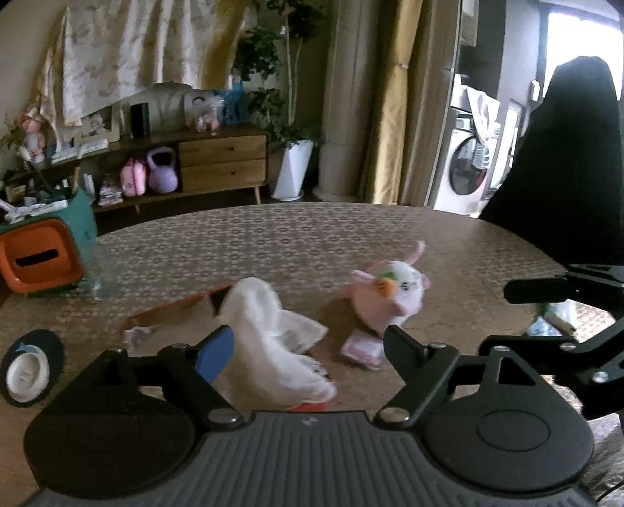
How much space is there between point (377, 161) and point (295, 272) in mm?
1340

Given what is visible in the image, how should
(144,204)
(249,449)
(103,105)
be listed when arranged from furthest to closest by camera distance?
(144,204) → (103,105) → (249,449)

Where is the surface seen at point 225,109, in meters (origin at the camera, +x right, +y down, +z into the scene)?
(-0.526, -0.940, 1.605)

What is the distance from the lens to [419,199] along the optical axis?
174.8 cm

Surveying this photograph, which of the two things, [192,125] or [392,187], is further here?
[392,187]

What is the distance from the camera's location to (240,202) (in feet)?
5.594

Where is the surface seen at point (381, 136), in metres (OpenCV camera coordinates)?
(0.411, -0.704, 1.532)

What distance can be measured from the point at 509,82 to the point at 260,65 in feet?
6.348

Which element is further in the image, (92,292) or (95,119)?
(95,119)

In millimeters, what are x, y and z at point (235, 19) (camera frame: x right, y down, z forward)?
(-429, -1401, 1235)

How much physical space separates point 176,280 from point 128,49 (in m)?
1.546

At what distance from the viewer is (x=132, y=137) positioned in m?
1.408

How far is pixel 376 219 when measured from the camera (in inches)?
26.60

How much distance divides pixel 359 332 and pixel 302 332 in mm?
117

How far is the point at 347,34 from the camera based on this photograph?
4.245ft

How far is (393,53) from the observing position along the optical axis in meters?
1.268

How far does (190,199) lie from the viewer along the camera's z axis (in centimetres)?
166.7

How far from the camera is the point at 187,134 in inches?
55.78

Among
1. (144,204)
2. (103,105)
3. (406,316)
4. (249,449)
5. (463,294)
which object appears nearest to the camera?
(249,449)

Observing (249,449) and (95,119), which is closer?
(249,449)

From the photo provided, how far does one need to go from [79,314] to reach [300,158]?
1.571m

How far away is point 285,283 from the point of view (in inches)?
18.07

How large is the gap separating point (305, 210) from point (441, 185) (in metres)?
1.489
